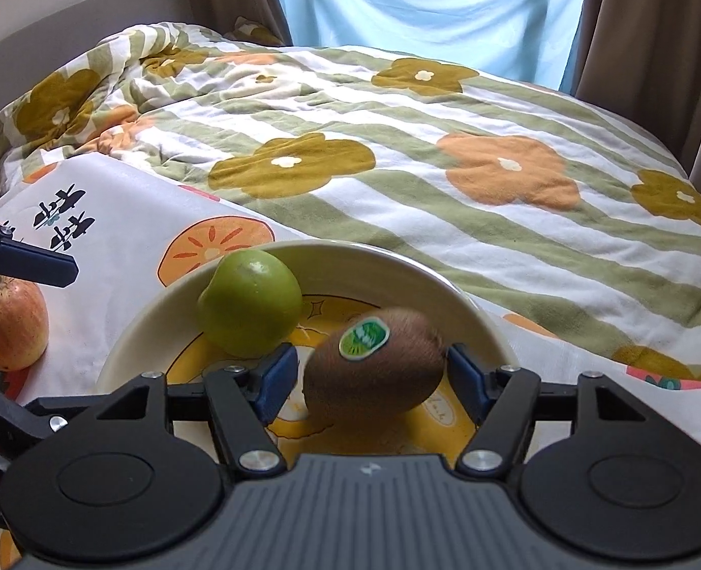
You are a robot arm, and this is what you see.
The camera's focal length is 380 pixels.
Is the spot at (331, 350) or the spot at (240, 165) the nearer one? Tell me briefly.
Closer: the spot at (331, 350)

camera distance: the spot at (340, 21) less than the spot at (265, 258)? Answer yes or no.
No.

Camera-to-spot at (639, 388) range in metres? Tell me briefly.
The spot at (639, 388) sits about 0.170 metres away.

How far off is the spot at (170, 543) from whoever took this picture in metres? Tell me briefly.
That's 0.038 metres.

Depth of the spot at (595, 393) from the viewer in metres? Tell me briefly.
About 0.074 metres from the camera.

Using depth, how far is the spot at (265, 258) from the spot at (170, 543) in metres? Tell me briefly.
Just about 0.148 metres.

